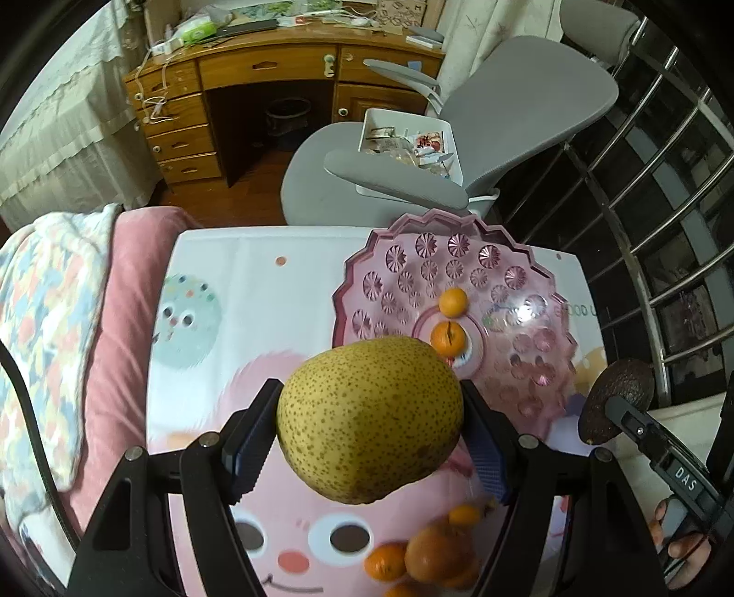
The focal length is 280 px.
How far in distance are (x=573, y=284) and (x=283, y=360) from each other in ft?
1.499

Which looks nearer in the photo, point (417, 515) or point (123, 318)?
point (417, 515)

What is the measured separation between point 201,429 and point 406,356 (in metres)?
0.261

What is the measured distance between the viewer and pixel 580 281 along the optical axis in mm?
388

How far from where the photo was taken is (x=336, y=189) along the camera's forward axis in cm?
62.4

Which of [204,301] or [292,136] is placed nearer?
[204,301]

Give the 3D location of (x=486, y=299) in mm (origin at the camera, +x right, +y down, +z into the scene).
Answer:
(149, -15, 327)

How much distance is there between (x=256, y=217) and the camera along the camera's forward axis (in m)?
1.110

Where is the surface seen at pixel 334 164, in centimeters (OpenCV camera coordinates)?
(-4.4, -20.8, 36.0)

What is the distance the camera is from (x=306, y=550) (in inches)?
8.21

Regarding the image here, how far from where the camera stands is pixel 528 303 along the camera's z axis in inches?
11.95

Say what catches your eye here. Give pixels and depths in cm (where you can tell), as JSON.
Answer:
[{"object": "pink glass plate", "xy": [399, 262]}, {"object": "speckled yellow pear", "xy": [369, 418], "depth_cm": 7.5}, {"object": "cartoon-face cloth", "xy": [284, 295], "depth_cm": 30.8}]

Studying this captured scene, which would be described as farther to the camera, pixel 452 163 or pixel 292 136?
pixel 292 136

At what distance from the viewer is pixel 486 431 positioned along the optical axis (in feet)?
0.257

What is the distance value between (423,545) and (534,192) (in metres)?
0.876

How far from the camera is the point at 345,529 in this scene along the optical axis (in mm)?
224

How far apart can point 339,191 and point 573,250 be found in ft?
1.961

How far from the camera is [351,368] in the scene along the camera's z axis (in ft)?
0.277
